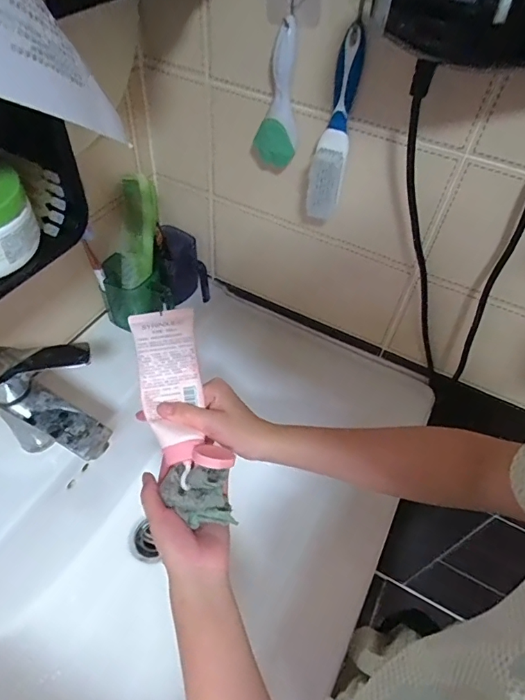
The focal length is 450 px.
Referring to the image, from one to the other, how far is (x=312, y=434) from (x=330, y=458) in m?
0.03

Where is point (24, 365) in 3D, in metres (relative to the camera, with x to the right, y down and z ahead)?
(-0.241, 0.016, 0.451)

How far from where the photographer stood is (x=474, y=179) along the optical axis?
1.485ft

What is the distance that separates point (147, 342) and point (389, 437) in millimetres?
249

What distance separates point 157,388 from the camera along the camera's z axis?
0.42m

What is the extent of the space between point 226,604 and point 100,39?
61.7 centimetres

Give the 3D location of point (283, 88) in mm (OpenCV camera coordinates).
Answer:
(23, -278, 472)

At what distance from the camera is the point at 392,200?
50.1 centimetres

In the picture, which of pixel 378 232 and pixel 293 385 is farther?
pixel 293 385

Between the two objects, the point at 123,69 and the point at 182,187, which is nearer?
the point at 123,69

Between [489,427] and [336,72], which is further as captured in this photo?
[489,427]

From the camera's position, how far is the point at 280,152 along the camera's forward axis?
0.51 meters

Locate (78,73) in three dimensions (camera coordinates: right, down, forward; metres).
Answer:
(-0.099, -0.148, 0.237)

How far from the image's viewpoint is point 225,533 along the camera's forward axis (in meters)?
0.42

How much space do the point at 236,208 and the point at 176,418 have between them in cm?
34.4

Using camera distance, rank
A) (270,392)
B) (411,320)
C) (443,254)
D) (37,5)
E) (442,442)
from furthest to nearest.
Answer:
(270,392), (411,320), (443,254), (442,442), (37,5)

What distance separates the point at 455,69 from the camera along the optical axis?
333mm

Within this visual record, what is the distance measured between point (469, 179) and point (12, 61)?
413mm

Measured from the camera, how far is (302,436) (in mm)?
437

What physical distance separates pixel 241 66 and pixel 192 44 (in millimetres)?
65

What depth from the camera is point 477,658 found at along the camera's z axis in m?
0.30

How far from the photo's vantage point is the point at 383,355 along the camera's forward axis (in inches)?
27.27

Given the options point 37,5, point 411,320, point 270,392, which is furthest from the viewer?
point 270,392
